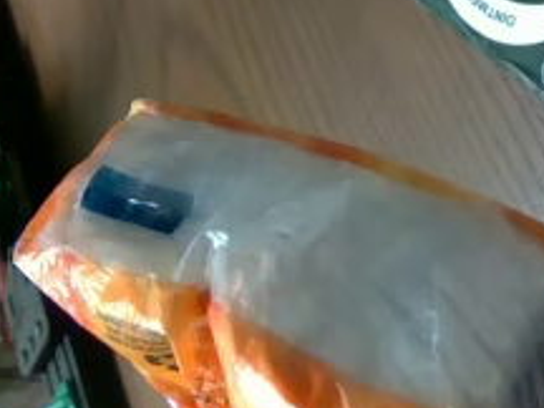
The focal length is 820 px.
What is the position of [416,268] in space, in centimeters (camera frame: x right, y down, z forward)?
(1.2, 0.5, 6.7)

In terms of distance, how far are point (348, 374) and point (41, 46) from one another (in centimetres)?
49.6

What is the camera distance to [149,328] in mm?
76

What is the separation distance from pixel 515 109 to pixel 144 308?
157mm

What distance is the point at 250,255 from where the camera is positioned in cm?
7.1

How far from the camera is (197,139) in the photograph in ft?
0.280

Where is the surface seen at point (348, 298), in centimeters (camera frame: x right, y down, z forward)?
(0.6, 0.8, 6.6)

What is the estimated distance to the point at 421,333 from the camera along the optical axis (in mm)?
63

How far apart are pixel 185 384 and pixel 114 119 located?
1.211 feet

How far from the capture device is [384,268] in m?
0.067

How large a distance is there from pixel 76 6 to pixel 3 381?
1580 millimetres

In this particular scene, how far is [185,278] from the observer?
0.072 m

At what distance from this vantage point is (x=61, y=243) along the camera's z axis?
8.4 centimetres

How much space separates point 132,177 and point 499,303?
0.038 metres

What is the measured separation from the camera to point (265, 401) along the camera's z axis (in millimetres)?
66

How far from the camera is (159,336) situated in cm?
7.6

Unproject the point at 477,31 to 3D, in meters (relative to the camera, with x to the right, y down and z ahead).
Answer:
(0.048, -0.040, 0.186)
